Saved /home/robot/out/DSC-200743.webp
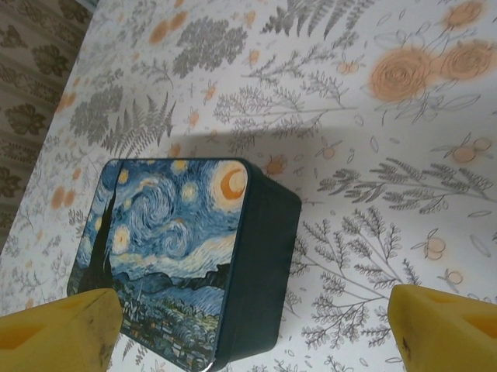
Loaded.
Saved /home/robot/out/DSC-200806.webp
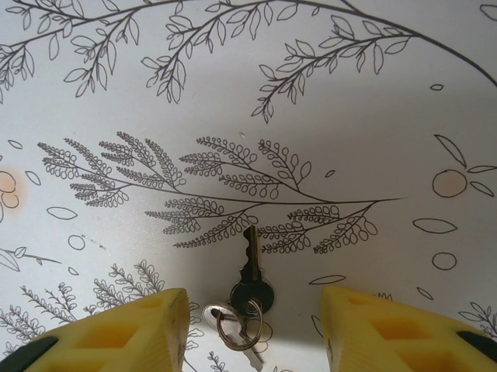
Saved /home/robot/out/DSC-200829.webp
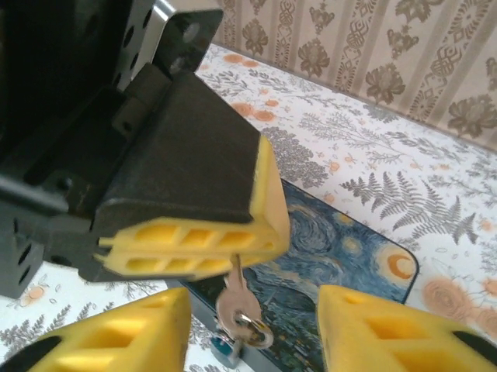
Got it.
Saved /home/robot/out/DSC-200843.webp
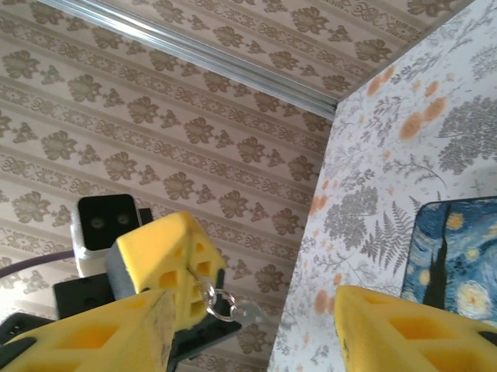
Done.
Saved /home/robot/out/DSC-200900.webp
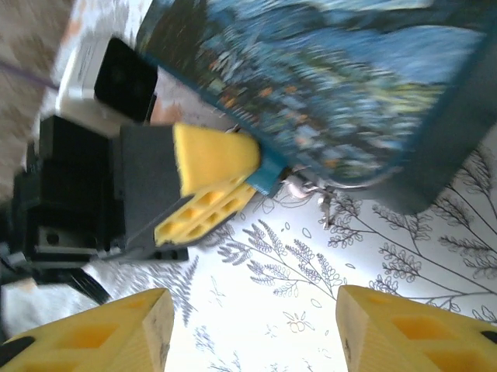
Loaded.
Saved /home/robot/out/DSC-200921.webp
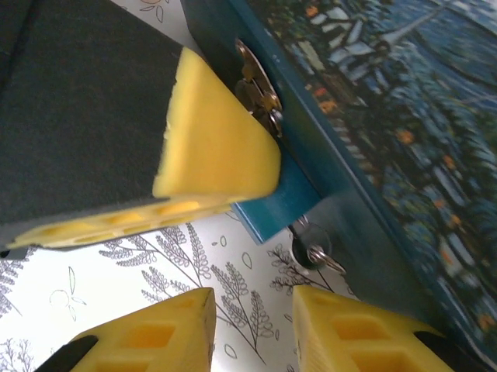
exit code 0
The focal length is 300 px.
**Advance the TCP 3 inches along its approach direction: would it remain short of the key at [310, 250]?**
No

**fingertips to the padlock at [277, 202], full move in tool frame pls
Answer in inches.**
0.3 inches to the right / 1.2 inches up / 0.3 inches forward

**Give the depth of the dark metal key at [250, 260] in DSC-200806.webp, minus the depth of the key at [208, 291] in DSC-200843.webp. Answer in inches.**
-2.8 inches

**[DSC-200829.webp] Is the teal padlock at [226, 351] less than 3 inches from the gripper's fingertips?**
No

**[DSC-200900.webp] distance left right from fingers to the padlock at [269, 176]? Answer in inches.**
0.3 inches to the right

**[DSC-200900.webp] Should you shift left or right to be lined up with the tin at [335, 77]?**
Right

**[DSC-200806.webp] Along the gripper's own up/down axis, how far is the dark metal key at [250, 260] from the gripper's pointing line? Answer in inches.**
0.4 inches up

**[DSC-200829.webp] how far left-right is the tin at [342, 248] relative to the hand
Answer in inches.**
2.7 inches to the right

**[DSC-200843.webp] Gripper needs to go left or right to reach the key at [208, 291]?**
Left

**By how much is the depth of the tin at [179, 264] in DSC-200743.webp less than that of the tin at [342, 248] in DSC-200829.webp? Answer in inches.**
1.4 inches

